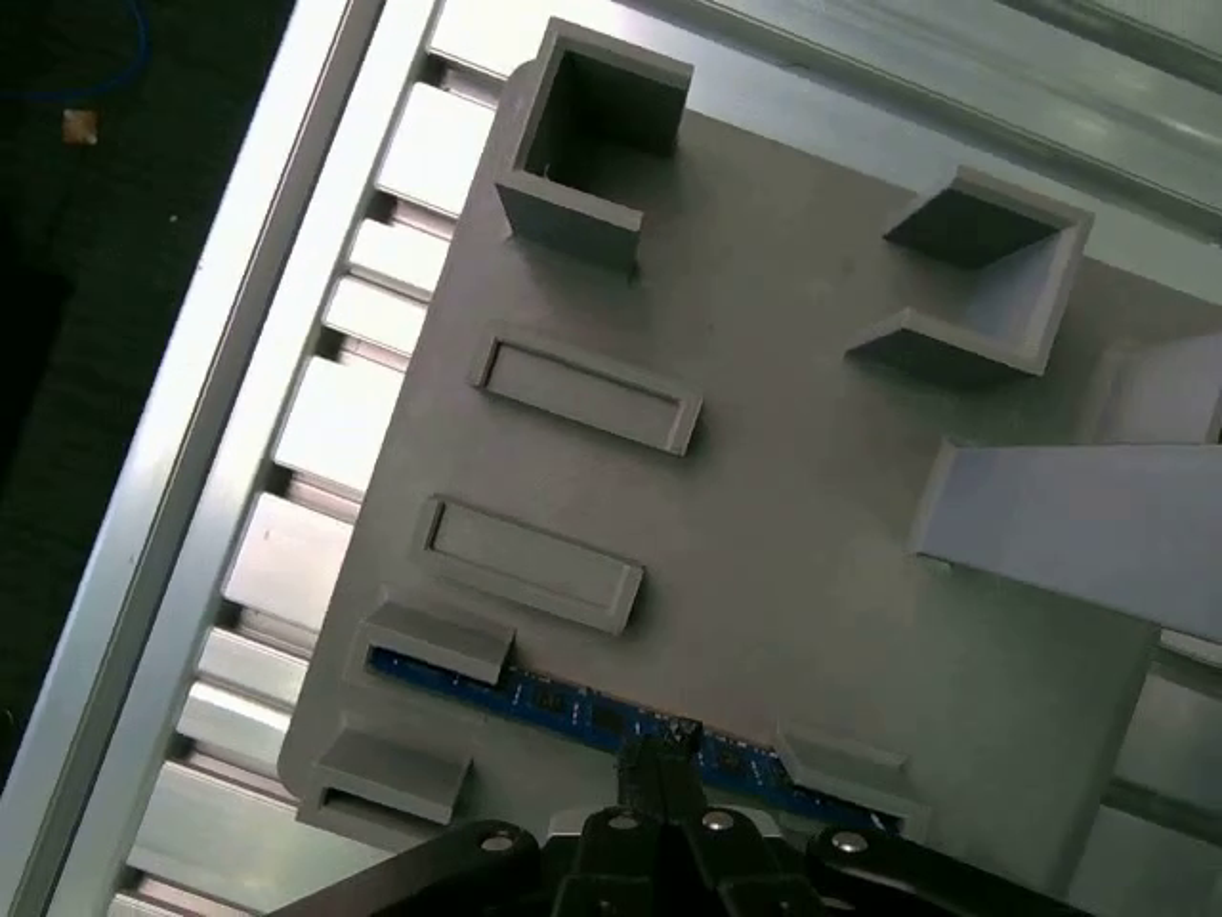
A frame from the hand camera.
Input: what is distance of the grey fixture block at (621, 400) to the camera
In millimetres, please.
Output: 191 mm from the camera.
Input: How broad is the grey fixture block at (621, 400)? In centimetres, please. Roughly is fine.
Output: The grey fixture block at (621, 400): about 2 cm.
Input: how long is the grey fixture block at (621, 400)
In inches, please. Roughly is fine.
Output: 2 in.
